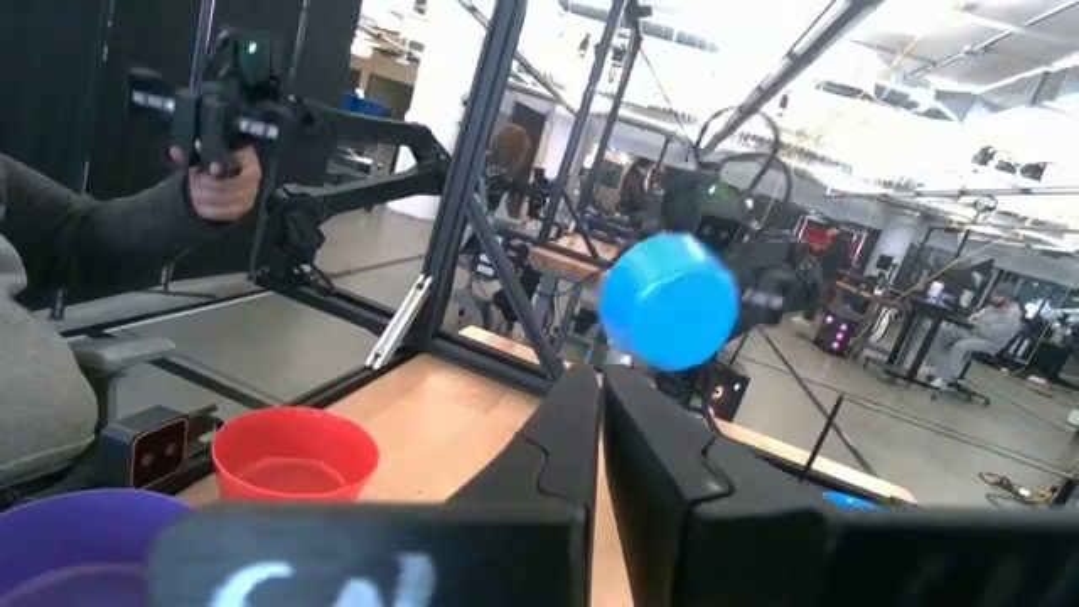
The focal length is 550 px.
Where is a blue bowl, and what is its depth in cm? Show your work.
Pixel: (668, 297)
Endpoints: (622, 258), (715, 351)
Apparent size = sqrt((715 - 622)^2 + (351 - 258)^2) = 132 px
Physical size: about 13.2 cm
Depth = focal length * physical size / apparent size = 550 * 13.2 / 132 = 55.0 cm
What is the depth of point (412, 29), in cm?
423.2
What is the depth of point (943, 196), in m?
4.227
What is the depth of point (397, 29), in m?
4.243
